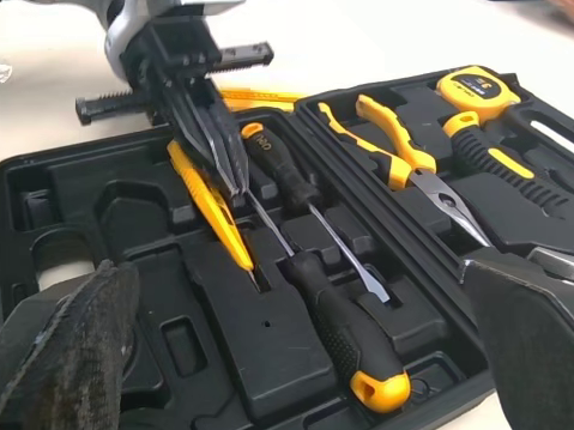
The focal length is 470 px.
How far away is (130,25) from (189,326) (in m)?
0.164

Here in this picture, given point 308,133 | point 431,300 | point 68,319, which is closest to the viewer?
point 68,319

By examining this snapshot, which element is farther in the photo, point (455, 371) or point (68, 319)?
point (455, 371)

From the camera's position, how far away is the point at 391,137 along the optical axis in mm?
319

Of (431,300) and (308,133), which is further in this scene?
(308,133)

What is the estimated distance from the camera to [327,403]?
0.625 ft

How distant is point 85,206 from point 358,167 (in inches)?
6.17

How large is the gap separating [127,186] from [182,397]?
0.439ft

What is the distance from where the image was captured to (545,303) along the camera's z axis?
7.2 centimetres

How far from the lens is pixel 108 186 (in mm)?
269

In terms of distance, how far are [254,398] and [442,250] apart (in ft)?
0.386

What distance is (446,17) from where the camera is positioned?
56.3 centimetres

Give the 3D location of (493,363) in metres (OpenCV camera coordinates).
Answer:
(0.039, 0.028, 0.090)

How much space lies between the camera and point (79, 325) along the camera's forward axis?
0.219 feet

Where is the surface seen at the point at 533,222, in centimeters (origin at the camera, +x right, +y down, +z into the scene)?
(13.5, 0.4, 26.1)

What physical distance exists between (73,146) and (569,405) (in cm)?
28.0

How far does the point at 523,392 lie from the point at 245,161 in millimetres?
216

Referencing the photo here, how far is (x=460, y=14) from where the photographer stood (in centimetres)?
57.3

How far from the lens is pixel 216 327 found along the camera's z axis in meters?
0.209

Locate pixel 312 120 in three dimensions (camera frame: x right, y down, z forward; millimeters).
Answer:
(17, -63, 320)

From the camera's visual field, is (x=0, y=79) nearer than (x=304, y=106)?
No

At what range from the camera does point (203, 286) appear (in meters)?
0.220

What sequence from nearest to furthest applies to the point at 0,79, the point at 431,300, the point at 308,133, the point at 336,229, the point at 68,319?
the point at 68,319 < the point at 431,300 < the point at 336,229 < the point at 308,133 < the point at 0,79
